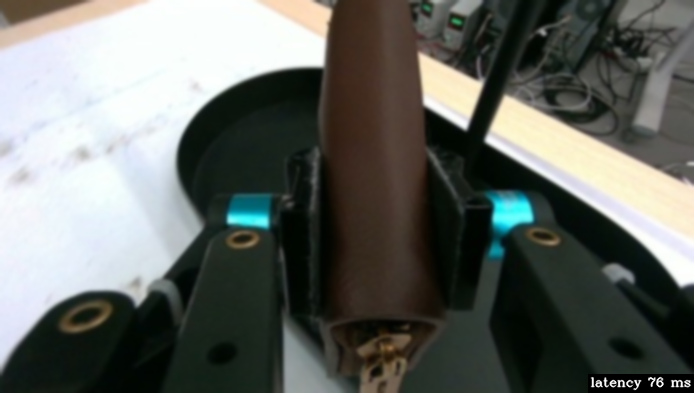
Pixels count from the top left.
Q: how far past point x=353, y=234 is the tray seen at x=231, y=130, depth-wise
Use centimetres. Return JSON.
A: {"value_cm": 17.6}
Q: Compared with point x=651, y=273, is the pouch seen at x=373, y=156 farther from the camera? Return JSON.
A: {"value": false}
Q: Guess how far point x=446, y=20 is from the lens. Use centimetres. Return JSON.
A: {"value_cm": 145.4}
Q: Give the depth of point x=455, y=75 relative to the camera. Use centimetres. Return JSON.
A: {"value_cm": 35.5}
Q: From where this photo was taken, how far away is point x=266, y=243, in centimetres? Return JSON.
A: {"value_cm": 7.4}
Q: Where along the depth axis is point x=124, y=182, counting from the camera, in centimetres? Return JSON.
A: {"value_cm": 24.5}
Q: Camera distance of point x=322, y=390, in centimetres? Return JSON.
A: {"value_cm": 17.1}
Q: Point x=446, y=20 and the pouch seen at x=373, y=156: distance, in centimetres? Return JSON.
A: {"value_cm": 154.9}
